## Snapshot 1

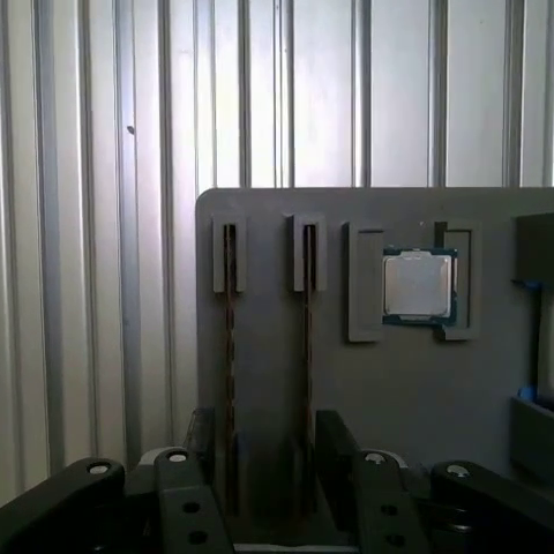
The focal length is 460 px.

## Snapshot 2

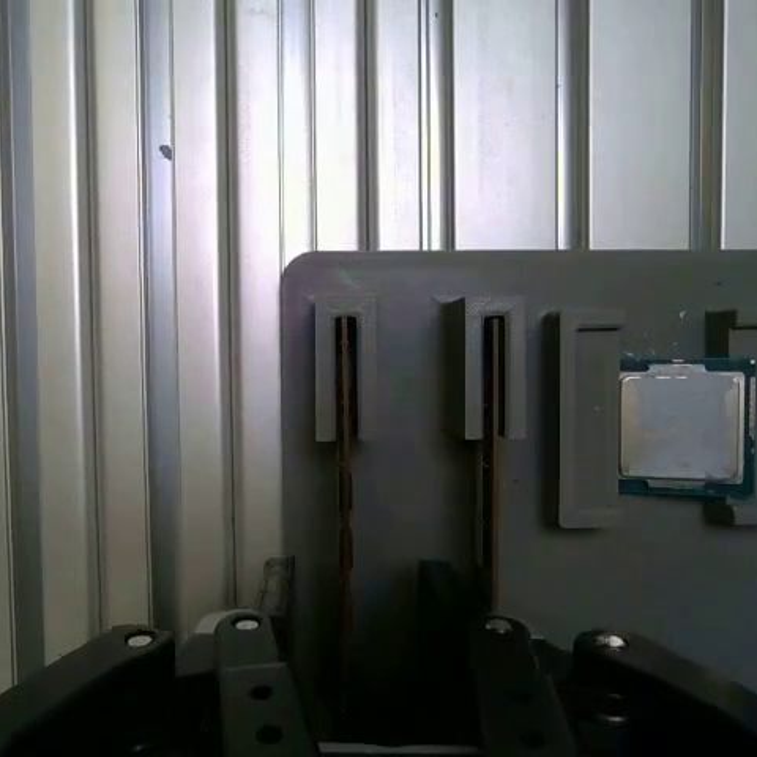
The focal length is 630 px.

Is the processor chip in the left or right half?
Right
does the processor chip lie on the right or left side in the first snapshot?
Right
